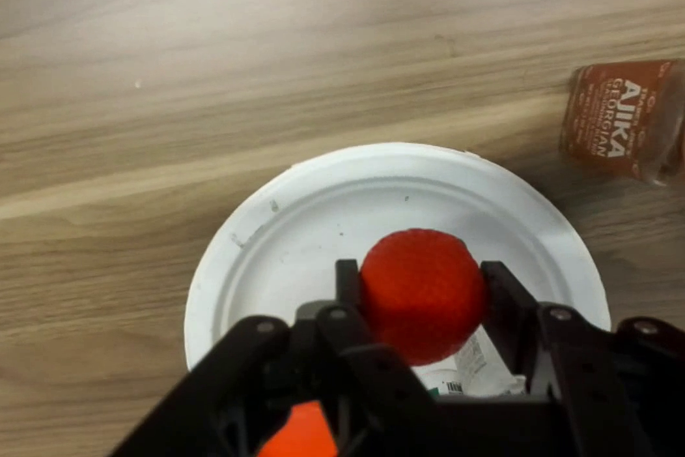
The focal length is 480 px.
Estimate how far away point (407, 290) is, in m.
0.15
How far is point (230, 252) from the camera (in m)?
0.24
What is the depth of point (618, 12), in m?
0.21
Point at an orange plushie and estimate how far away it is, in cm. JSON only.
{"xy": [424, 317], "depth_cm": 14.6}
